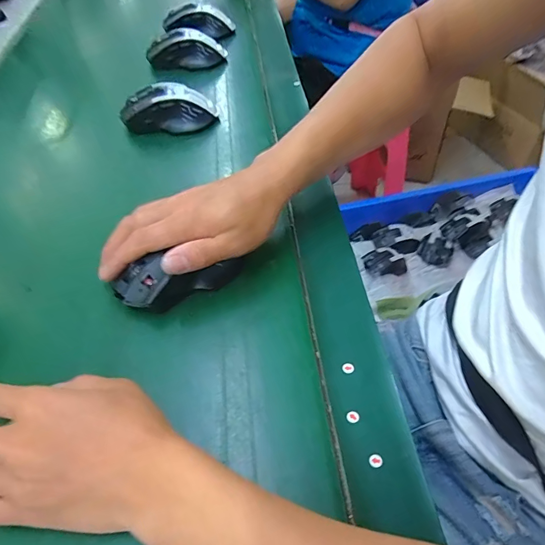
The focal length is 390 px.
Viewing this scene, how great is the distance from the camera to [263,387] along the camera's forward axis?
0.279 metres

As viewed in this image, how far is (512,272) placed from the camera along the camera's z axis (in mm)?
330

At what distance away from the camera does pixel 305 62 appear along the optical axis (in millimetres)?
1064

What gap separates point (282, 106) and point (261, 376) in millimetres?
416

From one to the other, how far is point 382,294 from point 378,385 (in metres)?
0.556

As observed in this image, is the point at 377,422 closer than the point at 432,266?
Yes

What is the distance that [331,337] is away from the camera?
0.306 metres

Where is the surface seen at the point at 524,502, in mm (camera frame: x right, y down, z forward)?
(237, 216, 328)

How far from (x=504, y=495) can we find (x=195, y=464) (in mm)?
314

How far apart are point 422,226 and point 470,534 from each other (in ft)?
2.415

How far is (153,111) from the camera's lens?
0.514m

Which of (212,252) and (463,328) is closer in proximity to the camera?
(212,252)

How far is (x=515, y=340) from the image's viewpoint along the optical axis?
1.091 ft

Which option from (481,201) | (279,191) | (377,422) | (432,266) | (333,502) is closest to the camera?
(333,502)

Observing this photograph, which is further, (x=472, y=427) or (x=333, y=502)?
(x=472, y=427)

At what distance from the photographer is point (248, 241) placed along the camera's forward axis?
32.2cm

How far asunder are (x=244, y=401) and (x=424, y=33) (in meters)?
0.347

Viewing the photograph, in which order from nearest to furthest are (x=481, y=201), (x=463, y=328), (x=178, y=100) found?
(x=463, y=328), (x=178, y=100), (x=481, y=201)

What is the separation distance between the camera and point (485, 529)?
331 mm

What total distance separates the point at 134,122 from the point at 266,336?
1.164ft

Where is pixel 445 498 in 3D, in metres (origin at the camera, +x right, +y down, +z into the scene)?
(0.172, 0.224, 0.353)

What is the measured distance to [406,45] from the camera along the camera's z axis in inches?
14.91

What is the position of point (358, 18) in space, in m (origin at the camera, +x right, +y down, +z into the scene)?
(0.195, -0.555, 0.957)
